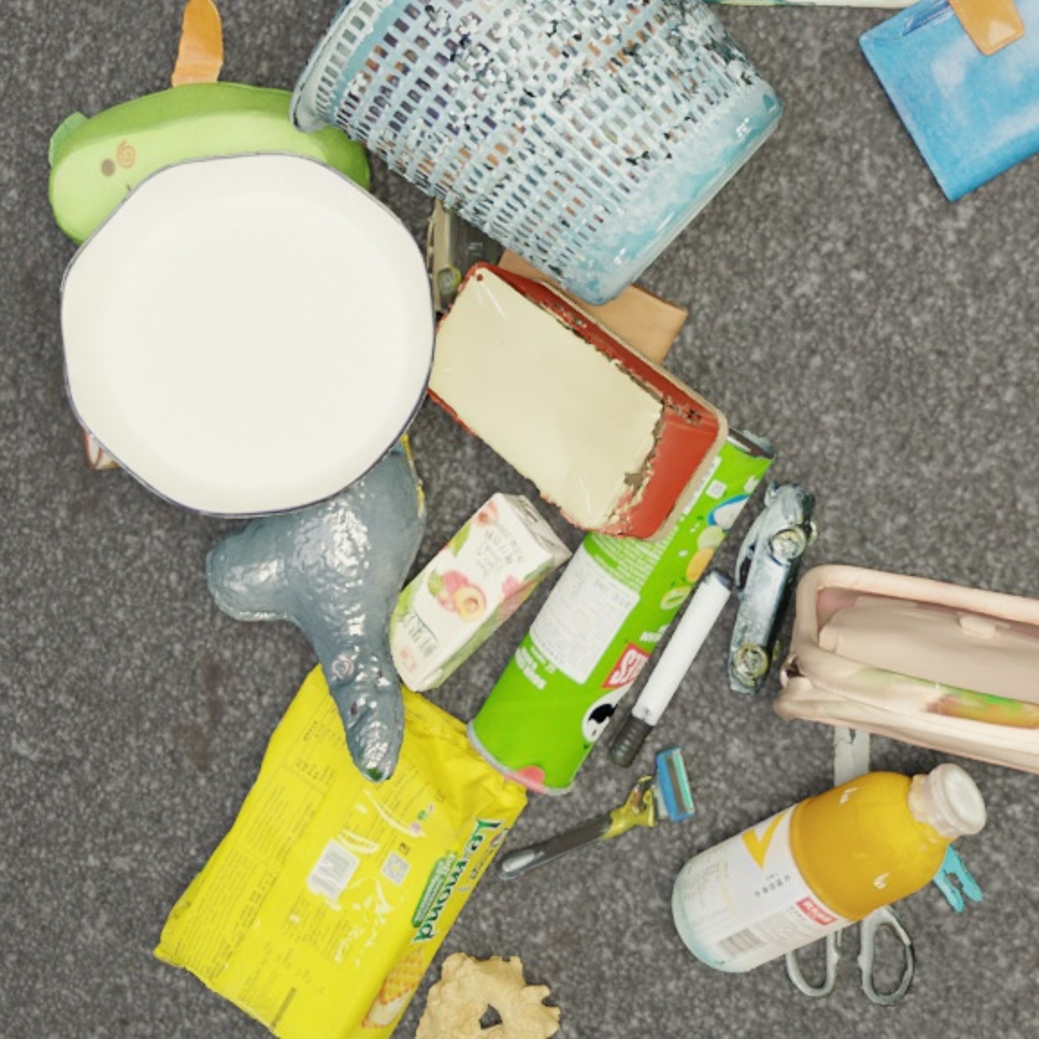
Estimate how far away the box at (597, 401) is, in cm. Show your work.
Edges: (441, 315), (685, 502)
True size across the line of sight ≈ 16.7 cm
Size in pixels = √((685 - 441)² + (502 - 315)²) = 307 px
Focal length ≈ 1650 px
Depth = focal length · true size / size in pixels = 1650 · 16.7 / 307 = 89.8 cm
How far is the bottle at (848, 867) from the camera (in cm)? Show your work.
Edges: (679, 934), (976, 785)
True size across the line of sight ≈ 17.8 cm
Size in pixels = √((976 - 679)² + (934 - 785)²) = 332 px
Depth = focal length · true size / size in pixels = 1650 · 17.8 / 332 = 88.5 cm
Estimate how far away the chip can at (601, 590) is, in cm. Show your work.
Edges: (734, 431), (512, 780)
True size across the line of sight ≈ 23.6 cm
Size in pixels = √((734 - 512)² + (780 - 431)²) = 414 px
Depth = focal length · true size / size in pixels = 1650 · 23.6 / 414 = 94.1 cm
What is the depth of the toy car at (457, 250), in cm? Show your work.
Edges: (441, 200), (441, 314)
True size across the line of sight ≈ 6.8 cm
Size in pixels = 314 - 200 = 114 px
Depth = focal length · true size / size in pixels = 1650 · 6.8 / 114 = 98.4 cm
